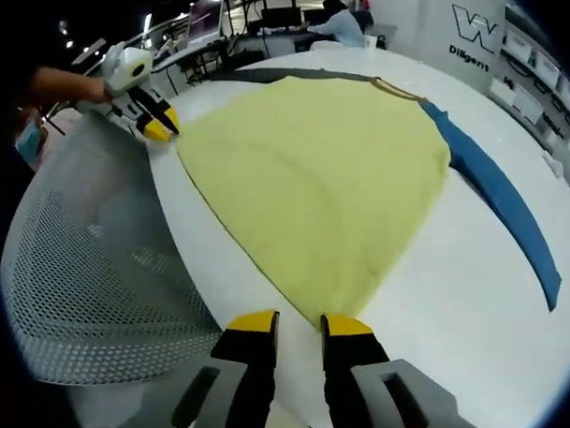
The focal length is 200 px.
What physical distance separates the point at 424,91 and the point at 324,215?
1.540 feet

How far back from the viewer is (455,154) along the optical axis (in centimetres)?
18.2

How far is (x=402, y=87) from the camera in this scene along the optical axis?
333 mm

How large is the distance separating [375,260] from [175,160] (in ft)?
0.903

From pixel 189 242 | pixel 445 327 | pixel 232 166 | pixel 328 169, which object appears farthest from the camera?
pixel 232 166

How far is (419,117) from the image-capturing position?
245mm

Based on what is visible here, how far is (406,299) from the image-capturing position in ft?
0.379

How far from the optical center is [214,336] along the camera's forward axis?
12.0cm

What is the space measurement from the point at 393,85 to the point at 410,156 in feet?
0.912

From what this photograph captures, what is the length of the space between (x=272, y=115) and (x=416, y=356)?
324 millimetres

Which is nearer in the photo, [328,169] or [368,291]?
[368,291]

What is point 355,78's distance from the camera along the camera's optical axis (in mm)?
353

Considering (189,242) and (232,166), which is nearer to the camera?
(189,242)

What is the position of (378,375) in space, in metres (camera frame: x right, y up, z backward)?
(0.031, -0.054, -0.045)

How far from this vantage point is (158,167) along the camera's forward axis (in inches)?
9.69

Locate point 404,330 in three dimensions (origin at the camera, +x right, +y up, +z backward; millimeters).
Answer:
(84, -82, -103)

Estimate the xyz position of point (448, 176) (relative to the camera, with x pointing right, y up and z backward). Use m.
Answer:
(0.194, 0.048, -0.174)

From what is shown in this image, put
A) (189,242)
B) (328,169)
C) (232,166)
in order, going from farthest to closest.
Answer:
(232,166)
(328,169)
(189,242)

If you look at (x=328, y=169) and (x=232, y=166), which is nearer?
(x=328, y=169)

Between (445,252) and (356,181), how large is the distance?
0.359ft

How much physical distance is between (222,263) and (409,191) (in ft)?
0.606

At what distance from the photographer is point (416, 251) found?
0.134 meters

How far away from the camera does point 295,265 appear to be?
143 millimetres
